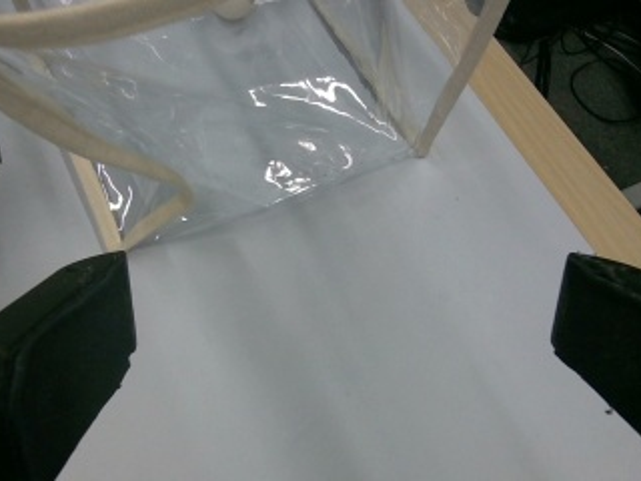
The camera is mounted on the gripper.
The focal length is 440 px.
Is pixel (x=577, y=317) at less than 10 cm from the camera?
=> yes
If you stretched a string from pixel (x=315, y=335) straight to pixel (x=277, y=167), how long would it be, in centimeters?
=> Roughly 12.6 cm in a straight line.
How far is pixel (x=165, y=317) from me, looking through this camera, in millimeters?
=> Close to 258 mm.
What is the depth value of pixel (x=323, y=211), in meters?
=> 0.313 m, roughly.
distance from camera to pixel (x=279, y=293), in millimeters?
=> It's 280 mm away.
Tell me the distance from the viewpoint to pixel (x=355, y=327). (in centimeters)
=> 28.1 cm from the camera.
